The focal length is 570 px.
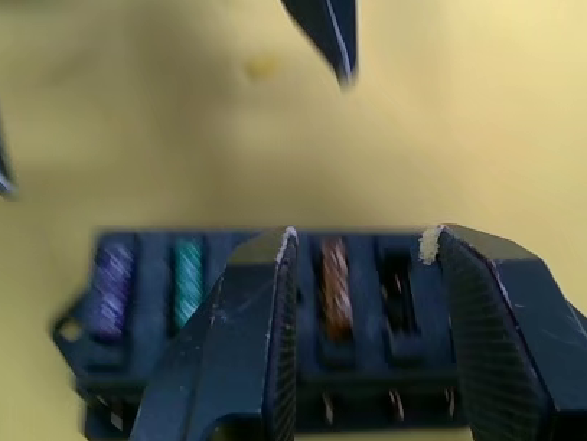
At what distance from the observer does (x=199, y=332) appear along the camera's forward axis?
0.227 feet

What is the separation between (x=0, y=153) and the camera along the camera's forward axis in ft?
0.381

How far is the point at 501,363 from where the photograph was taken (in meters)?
0.069

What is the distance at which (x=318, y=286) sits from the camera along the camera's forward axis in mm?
131

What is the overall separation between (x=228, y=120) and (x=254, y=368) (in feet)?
0.407

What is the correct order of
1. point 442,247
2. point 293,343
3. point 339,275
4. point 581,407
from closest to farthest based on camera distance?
1. point 581,407
2. point 293,343
3. point 442,247
4. point 339,275

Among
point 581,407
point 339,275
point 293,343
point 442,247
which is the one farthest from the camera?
point 339,275

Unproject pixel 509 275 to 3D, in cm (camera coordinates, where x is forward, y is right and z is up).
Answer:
(7.4, 2.9, -0.7)

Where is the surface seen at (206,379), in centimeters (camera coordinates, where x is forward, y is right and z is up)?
(6.4, -1.0, -1.8)

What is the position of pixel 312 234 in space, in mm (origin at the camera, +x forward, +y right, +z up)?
(138, 5, -3)

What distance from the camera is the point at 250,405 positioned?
0.061 m

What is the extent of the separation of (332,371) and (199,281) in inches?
1.39

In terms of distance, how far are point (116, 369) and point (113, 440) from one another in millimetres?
22

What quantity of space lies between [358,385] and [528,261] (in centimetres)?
6.2

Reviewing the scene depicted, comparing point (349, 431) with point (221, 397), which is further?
point (349, 431)

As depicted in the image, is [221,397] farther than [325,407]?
No

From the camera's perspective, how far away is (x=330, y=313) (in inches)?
4.93

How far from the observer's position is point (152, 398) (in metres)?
0.063

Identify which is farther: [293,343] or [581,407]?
[293,343]

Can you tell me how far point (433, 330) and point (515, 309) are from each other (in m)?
0.059

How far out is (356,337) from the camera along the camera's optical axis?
0.412 ft

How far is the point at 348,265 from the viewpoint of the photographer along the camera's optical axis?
0.438 feet
